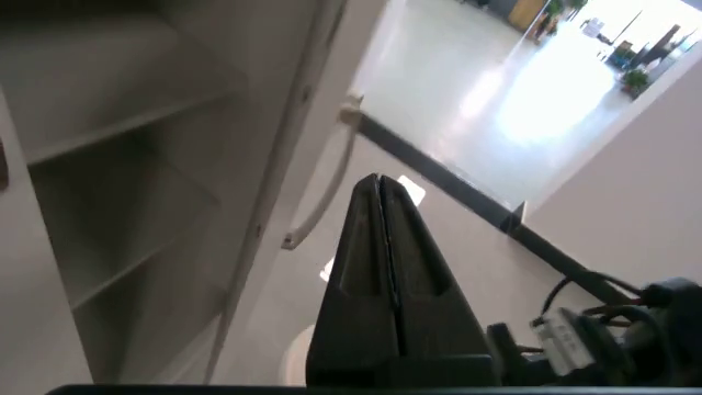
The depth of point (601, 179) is 106.5 cm.
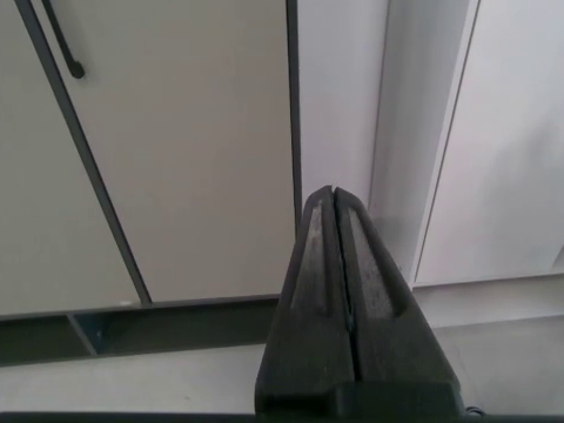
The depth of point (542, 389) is 59.0 cm.
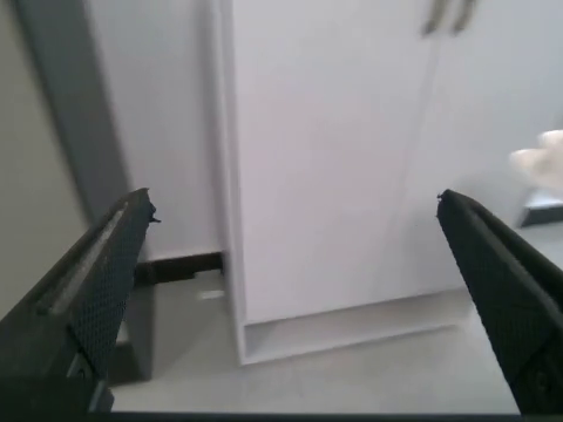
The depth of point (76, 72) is 48.8 cm.
